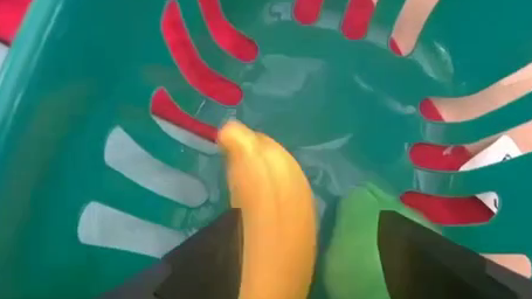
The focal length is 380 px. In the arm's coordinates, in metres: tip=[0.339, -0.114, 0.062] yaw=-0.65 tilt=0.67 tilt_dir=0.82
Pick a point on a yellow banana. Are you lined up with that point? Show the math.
Yellow banana: at (268, 240)
Spot straight below the gripper: (296, 248)
Offset right in the picture ≈ -0.010 m
Offset up in the picture ≈ 0.003 m
Picture right, in the arm's axes = (cos(yaw), sin(yaw)) = (cos(-0.65), sin(-0.65)) = (0.796, -0.605)
Picture up, in the arm's axes = (-sin(yaw), cos(yaw)) = (0.605, 0.796)
Move = offset right × picture right + offset up × picture up = -0.010 × (0.796, -0.605) + 0.003 × (0.605, 0.796) = (-0.006, 0.008) m
Target = tip + move = (0.339, -0.114) + (-0.006, 0.008) = (0.333, -0.106) m
Length of the move = √((-0.006)² + 0.008²) = 0.010 m
Lined up (within 0.02 m)? 0.010 < 0.02, so yes
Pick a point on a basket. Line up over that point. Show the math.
Basket: at (40, 140)
Spot straight below the gripper: (296, 248)
Offset right in the picture ≈ -0.067 m
Offset up in the picture ≈ 0.019 m
Picture right, in the arm's axes = (cos(yaw), sin(yaw)) = (cos(-0.65), sin(-0.65)) = (0.796, -0.605)
Picture up, in the arm's axes = (-sin(yaw), cos(yaw)) = (0.605, 0.796)
Move = offset right × picture right + offset up × picture up = -0.067 × (0.796, -0.605) + 0.019 × (0.605, 0.796) = (-0.042, 0.056) m
Target = tip + move = (0.339, -0.114) + (-0.042, 0.056) = (0.297, -0.058) m
Length of the move = √((-0.042)² + 0.056²) = 0.070 m
Lined up to begin with (within 0.02 m)? 0.070 ≥ 0.02, so no
